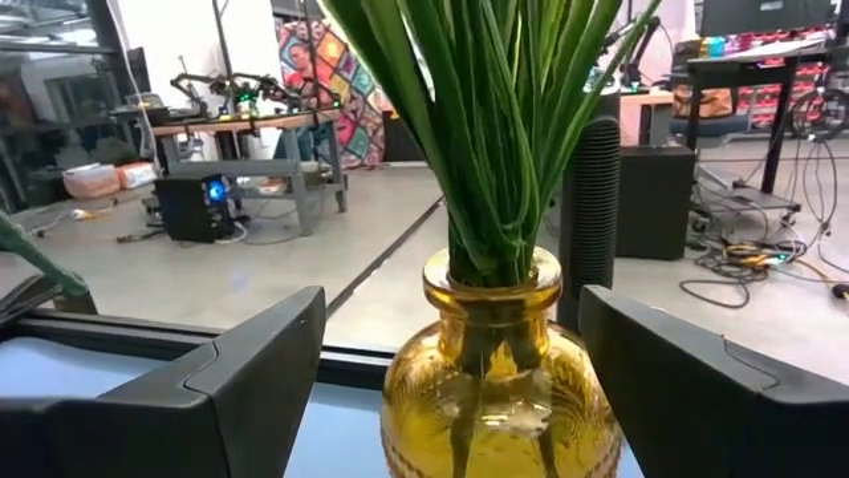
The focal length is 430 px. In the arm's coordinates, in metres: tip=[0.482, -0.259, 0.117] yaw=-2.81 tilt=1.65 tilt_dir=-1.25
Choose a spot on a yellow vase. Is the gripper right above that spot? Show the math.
Yellow vase: at (496, 409)
Going straight down, the gripper lands at: (463, 308)
Gap right in the image ≈ 0.004 m
Gap up in the image ≈ -0.018 m
Image right, in the arm's axes = (cos(yaw), sin(yaw)) = (cos(-2.81), sin(-2.81)) = (-0.946, -0.326)
Image up, in the arm's axes = (-sin(yaw), cos(yaw)) = (0.326, -0.946)
Move = gap right × image right + gap up × image up = 0.004 × (-0.946, -0.326) + (-0.018) × (0.326, -0.946) = (-0.010, 0.016) m
Target = tip + move = (0.482, -0.259) + (-0.010, 0.016) = (0.472, -0.243) m
Length of the move = √((-0.010)² + 0.016²) = 0.019 m
Lined up (within 0.02 m)? 0.019 < 0.02, so yes
